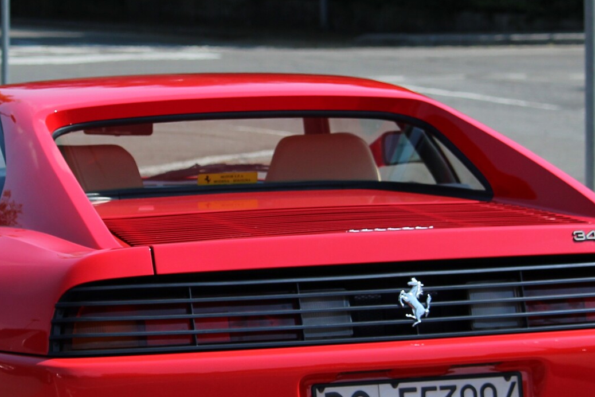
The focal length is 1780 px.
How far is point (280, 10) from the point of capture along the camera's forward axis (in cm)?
3910

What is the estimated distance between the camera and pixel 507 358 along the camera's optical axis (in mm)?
4297

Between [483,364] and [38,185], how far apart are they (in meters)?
1.24

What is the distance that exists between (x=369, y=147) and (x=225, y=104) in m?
0.52

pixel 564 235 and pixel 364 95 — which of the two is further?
pixel 364 95

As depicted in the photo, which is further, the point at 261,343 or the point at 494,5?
the point at 494,5

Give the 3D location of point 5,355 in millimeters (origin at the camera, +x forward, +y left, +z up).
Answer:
(4204, 694, -374)

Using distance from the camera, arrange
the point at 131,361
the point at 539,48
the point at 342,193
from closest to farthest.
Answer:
the point at 131,361 < the point at 342,193 < the point at 539,48

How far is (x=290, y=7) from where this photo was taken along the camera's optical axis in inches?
1530

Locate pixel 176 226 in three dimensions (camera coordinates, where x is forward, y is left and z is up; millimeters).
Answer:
(4538, 308, -71)

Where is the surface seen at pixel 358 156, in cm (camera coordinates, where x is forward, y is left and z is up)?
(536, -18, 12)

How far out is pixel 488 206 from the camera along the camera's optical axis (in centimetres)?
505

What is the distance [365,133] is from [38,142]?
4.14ft

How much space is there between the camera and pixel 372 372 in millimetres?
4195

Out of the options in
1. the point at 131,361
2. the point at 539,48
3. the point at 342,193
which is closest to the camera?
the point at 131,361

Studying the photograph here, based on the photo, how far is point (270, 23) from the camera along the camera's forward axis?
128ft

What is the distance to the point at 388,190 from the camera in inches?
210

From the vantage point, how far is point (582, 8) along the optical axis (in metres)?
33.3

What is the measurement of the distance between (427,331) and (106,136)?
1438 mm

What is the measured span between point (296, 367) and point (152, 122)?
4.20ft

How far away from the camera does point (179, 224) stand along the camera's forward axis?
180 inches

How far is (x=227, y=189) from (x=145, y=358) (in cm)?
120

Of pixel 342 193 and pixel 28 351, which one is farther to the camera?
pixel 342 193
